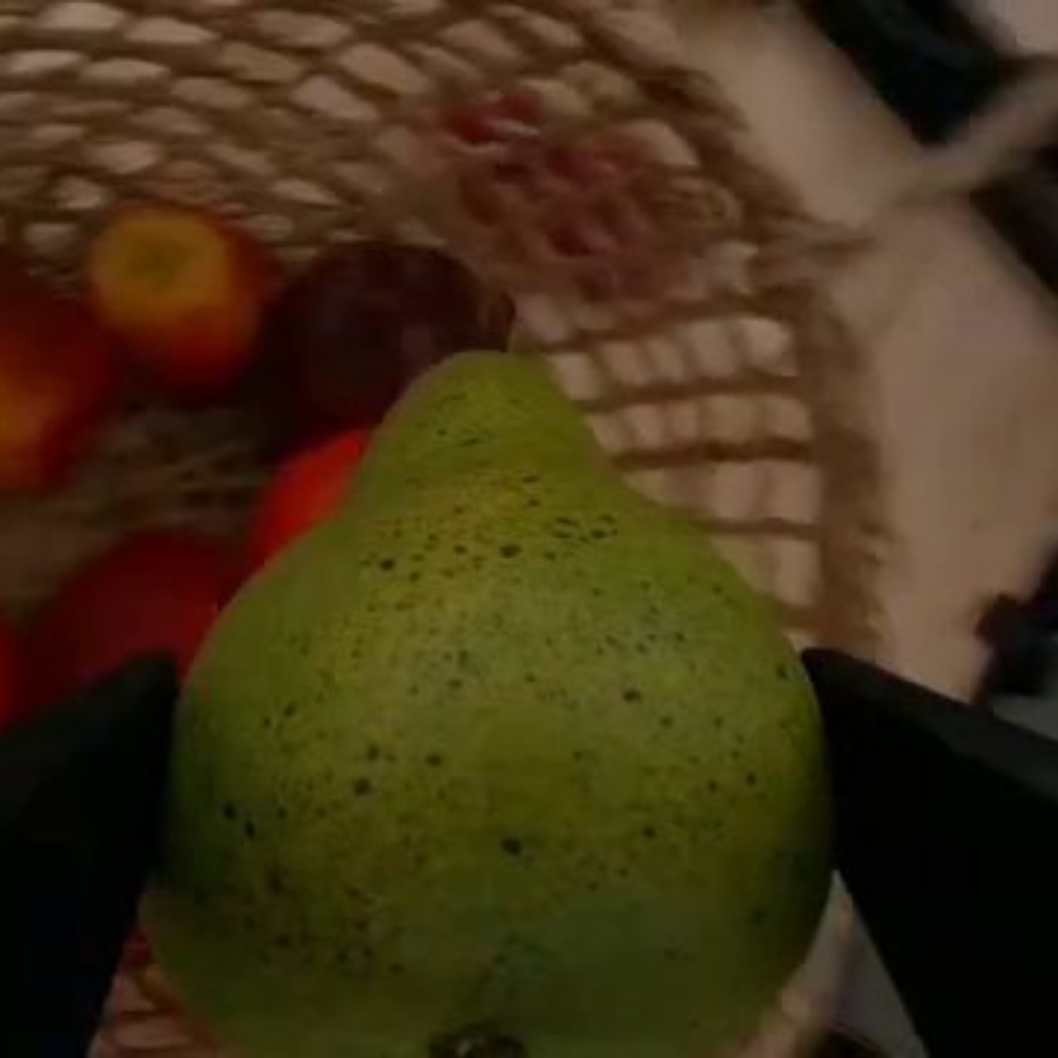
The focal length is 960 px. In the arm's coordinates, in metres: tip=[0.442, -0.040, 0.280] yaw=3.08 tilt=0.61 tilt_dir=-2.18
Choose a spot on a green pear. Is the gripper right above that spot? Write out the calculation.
Green pear: at (492, 721)
Where the gripper would land: (500, 704)
Offset right in the picture ≈ -0.013 m
Offset up in the picture ≈ -0.001 m
Picture right, in the arm's axes = (cos(yaw), sin(yaw)) = (cos(3.08), sin(3.08)) = (-0.998, 0.062)
Picture up, in the arm's axes = (-sin(yaw), cos(yaw)) = (-0.062, -0.998)
Move = offset right × picture right + offset up × picture up = -0.013 × (-0.998, 0.062) + (-0.001) × (-0.062, -0.998) = (0.013, 0.000) m
New position = tip + move = (0.442, -0.040) + (0.013, 0.000) = (0.455, -0.040) m
Distance to move = √(0.013² + 0.000²) = 0.013 m
Lined up (within 0.02 m)? 0.013 < 0.02, so yes
